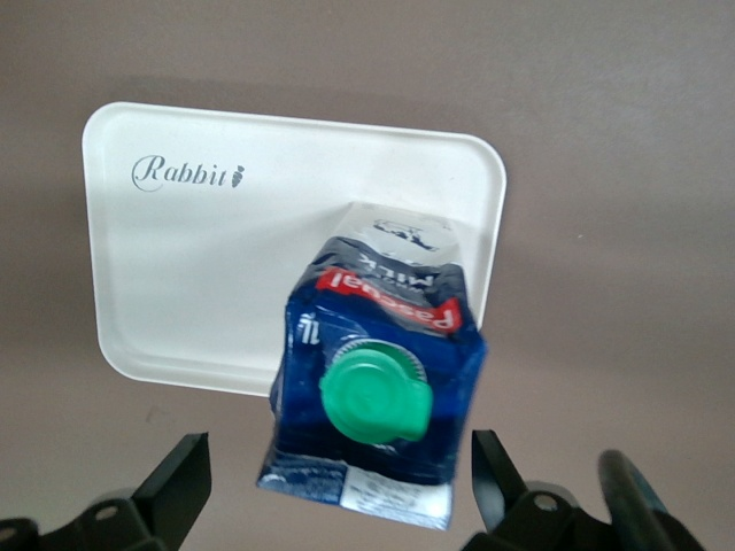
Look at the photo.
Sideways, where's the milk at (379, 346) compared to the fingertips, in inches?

right by 0.5

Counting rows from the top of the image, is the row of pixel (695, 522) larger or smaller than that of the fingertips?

larger

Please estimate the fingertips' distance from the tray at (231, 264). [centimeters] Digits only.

22.1

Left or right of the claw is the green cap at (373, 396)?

right

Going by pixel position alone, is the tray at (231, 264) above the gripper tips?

yes

